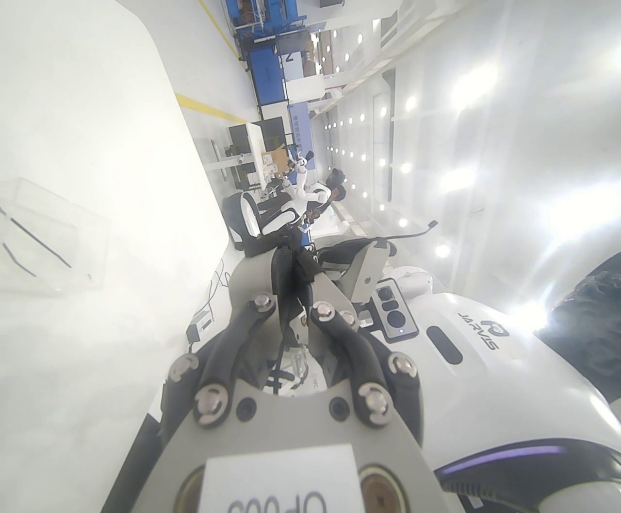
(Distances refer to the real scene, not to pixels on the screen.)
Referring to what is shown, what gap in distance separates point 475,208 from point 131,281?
4862mm

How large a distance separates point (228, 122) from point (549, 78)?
4065 millimetres

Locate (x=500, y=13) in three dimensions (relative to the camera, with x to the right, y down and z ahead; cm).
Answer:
(268.4, -319.1, 286.9)

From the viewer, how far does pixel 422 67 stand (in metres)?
4.149

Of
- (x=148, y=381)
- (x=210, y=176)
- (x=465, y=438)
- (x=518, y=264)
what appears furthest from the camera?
(x=518, y=264)

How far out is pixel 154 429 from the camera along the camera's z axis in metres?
0.344

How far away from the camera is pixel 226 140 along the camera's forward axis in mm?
2935

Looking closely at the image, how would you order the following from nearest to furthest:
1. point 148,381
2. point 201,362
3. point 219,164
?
point 201,362
point 148,381
point 219,164

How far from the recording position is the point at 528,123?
2839 millimetres

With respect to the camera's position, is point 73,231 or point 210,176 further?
point 210,176

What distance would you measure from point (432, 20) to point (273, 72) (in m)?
3.042

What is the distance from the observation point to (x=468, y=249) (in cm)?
406.6

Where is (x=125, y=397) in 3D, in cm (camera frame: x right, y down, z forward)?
(-24.3, 20.0, 30.4)

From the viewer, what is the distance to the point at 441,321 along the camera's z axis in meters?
0.374

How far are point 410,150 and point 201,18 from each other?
14.269 ft

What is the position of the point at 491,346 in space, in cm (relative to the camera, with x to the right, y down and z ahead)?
(27.9, 13.3, 31.4)

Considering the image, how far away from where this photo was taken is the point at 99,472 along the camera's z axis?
25.6cm

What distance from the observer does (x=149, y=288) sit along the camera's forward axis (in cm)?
38.4

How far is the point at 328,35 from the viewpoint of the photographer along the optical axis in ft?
17.760

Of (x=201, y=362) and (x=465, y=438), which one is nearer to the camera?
(x=201, y=362)

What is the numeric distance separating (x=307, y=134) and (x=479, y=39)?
12.637 ft

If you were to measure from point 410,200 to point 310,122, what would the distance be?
3623 mm

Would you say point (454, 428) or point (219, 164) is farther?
point (219, 164)
